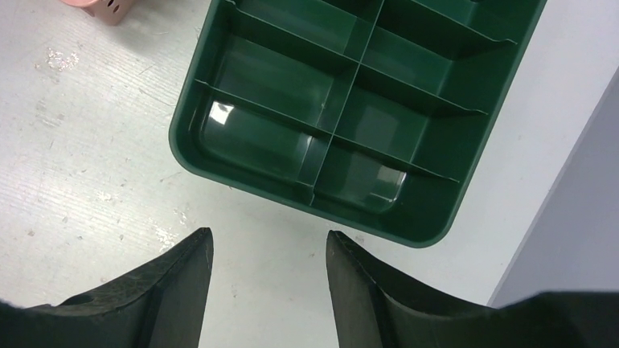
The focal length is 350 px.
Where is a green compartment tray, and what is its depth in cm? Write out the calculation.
Position in the image: (342, 94)
Endpoints: (202, 30), (491, 128)
Apparent span = √((491 − 202)² + (128 − 30)²) = 305 px
Actual span ≈ 23.5 cm
Distance = focal length × actual span ÷ apparent span = 350 × 23.5 ÷ 305 = 27.0 cm
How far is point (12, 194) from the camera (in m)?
0.32
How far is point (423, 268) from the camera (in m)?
0.39
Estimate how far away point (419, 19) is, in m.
0.30
